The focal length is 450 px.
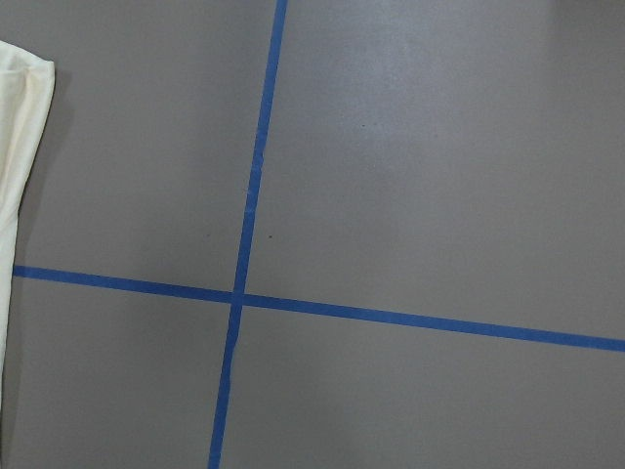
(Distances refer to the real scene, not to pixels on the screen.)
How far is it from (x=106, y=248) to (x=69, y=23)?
21.4 cm

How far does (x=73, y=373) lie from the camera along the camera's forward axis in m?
0.388

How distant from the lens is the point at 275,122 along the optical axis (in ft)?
1.341

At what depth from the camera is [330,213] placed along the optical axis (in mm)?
401

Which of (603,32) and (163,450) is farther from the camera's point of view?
(603,32)

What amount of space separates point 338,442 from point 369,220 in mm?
191

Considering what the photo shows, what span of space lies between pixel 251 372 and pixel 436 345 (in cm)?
16.1

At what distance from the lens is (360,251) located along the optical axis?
15.65 inches

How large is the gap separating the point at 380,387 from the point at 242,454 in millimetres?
130

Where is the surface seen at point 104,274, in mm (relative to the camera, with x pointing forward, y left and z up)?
(397, 183, -36)

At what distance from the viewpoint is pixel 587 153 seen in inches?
15.95

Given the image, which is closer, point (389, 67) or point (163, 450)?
point (163, 450)

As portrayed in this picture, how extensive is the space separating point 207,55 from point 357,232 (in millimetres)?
213

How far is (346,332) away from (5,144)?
35.0 cm

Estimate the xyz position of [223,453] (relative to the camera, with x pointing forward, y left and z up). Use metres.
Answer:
(0.382, 0.077, -0.187)

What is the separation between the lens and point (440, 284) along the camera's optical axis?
0.395m

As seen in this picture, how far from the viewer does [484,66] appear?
1.356 ft

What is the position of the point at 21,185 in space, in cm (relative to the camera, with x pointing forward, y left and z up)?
(39.9, 25.9, 4.2)

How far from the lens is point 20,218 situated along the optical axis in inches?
15.85

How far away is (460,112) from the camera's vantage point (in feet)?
1.342
